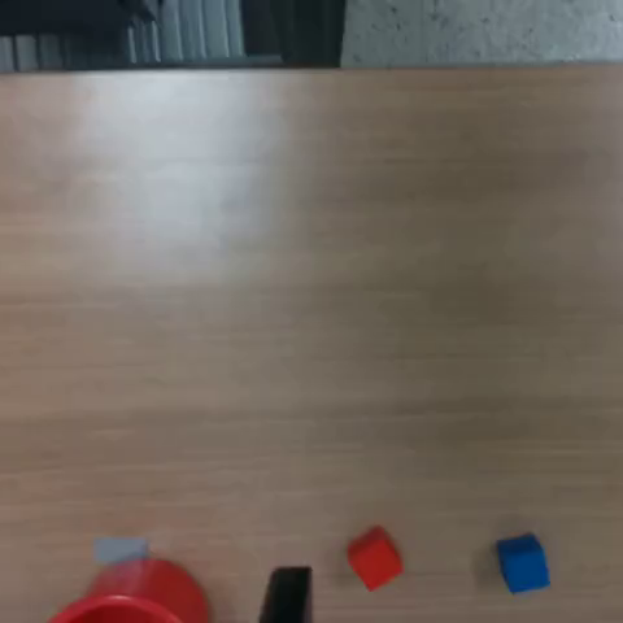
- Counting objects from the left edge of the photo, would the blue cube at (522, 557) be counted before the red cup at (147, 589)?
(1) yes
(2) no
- (2)
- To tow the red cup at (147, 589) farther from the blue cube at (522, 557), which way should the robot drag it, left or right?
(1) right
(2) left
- (2)
